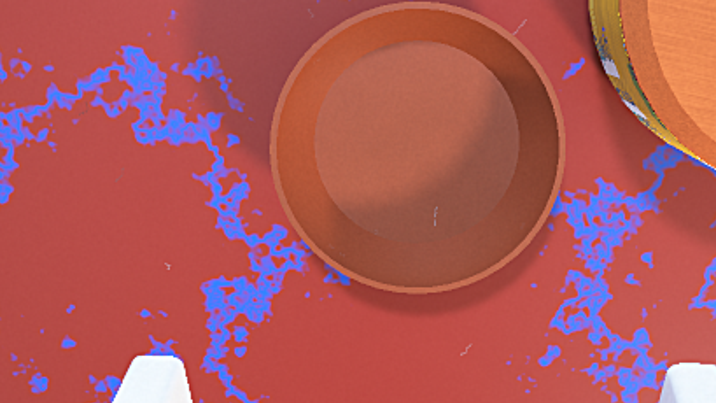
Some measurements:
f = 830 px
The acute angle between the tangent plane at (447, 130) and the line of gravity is 90 degrees.
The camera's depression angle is 76 degrees.
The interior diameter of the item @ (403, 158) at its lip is 6.2 cm.
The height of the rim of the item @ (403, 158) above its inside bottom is 1.1 cm.
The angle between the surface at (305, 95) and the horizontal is 57 degrees.
